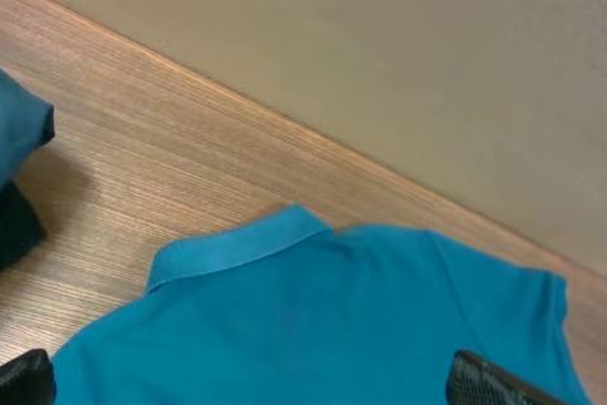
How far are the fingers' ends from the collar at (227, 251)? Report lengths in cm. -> 26.7 centimeters
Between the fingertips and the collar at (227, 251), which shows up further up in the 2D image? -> the collar at (227, 251)
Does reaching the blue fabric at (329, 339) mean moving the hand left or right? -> right
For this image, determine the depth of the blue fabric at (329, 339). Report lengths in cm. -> 36.3 centimeters
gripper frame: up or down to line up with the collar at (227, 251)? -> down
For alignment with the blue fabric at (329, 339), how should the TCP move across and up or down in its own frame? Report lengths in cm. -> right by 6.7 centimeters, down by 17.8 centimeters
